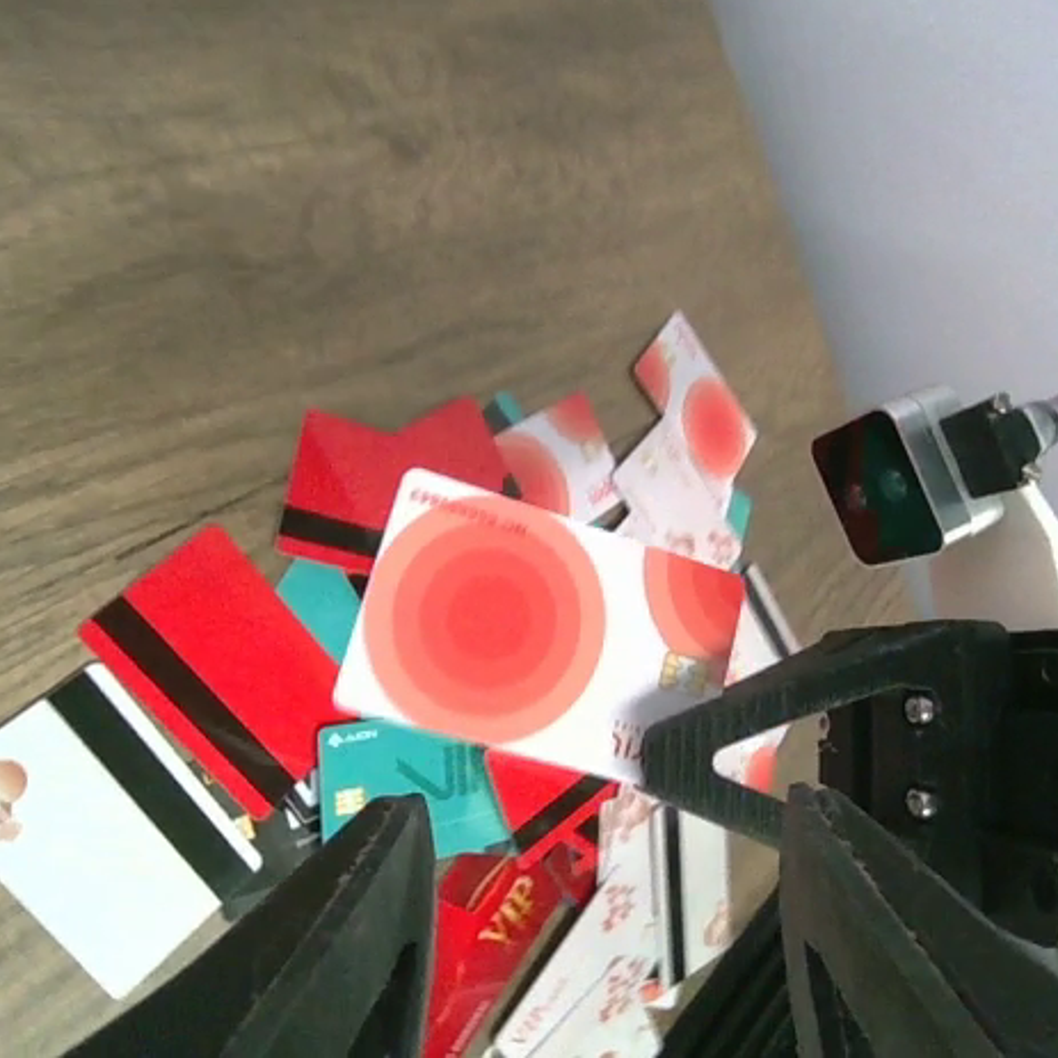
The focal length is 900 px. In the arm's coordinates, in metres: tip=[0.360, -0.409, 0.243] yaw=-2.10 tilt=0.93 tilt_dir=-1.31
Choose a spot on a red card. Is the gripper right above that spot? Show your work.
Red card: at (199, 636)
Spot straight below the gripper: (71, 740)
Gap right in the image ≈ 0.034 m
Gap up in the image ≈ 0.030 m
Image right, in the arm's axes = (cos(yaw), sin(yaw)) = (cos(-2.10), sin(-2.10)) = (-0.505, -0.863)
Image up, in the arm's axes = (-sin(yaw), cos(yaw)) = (0.863, -0.505)
Move = gap right · image right + gap up · image up = 0.034 · (-0.505, -0.863) + 0.030 · (0.863, -0.505) = (0.009, -0.044) m
Target = tip + move = (0.360, -0.409) + (0.009, -0.044) = (0.369, -0.453) m
Distance to move = √(0.009² + (-0.044)²) = 0.045 m
Lined up (within 0.02 m)? 0.045 ≥ 0.02, so no
